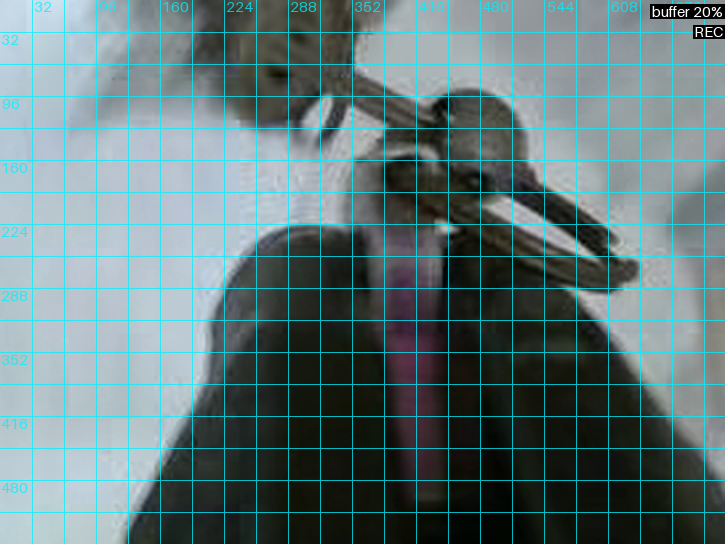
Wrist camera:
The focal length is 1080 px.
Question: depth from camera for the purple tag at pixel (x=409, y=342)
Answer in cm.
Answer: 8.3 cm

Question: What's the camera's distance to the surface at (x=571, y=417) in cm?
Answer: 6.8 cm

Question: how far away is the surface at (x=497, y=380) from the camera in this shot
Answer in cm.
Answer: 7.1 cm

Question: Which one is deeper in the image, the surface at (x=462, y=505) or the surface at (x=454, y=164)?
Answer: The surface at (x=454, y=164)

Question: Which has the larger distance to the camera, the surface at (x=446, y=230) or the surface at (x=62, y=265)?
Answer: The surface at (x=62, y=265)

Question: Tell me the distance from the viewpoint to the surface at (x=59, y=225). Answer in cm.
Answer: 65.3 cm

